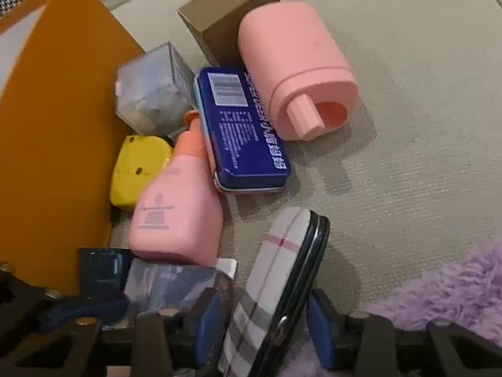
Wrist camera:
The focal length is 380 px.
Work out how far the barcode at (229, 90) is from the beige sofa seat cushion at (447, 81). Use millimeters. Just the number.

141

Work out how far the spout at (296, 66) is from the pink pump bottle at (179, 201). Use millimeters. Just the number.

93

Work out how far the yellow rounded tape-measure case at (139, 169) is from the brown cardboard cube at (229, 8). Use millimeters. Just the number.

118

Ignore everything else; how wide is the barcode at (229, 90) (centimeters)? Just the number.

1.9

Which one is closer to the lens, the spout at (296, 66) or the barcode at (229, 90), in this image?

spout

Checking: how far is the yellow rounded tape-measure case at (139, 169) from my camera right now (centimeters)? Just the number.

23.1

